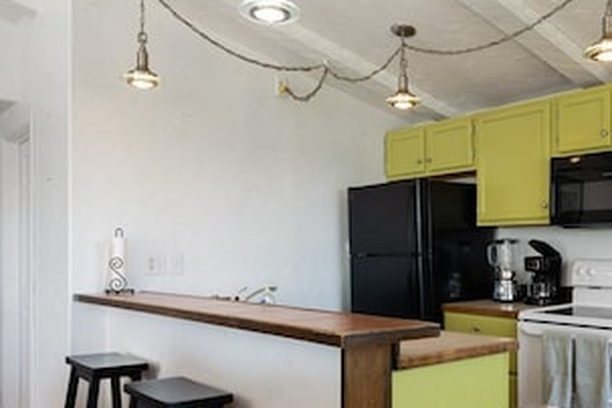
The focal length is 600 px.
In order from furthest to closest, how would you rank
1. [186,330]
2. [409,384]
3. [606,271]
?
[606,271]
[186,330]
[409,384]

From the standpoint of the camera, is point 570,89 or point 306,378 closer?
point 306,378

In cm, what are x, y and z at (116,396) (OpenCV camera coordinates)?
(-83, 87, 281)

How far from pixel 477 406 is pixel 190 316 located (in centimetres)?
111

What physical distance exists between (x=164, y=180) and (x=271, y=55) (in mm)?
1110

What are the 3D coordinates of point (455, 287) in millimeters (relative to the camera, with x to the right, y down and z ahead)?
(987, 551, 3813)

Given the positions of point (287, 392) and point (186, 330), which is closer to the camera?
point (287, 392)

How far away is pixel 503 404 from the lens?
2.06 metres

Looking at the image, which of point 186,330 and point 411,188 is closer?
point 186,330

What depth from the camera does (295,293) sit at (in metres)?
4.20

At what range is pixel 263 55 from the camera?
410 cm

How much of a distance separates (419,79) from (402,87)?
1125 millimetres

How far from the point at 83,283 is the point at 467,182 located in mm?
2459

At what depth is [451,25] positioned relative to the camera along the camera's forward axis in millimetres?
3340

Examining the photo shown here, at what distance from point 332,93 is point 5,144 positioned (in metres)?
2.36

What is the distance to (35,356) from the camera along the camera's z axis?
388 centimetres

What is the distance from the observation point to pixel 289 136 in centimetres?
423

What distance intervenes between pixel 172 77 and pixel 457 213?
6.37 ft

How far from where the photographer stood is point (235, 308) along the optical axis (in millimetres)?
2374

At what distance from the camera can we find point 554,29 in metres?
3.03

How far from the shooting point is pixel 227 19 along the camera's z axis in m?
3.82

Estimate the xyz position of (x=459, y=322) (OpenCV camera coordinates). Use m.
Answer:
(0.95, 0.73, 3.57)

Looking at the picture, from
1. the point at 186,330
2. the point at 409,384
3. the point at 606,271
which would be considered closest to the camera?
the point at 409,384
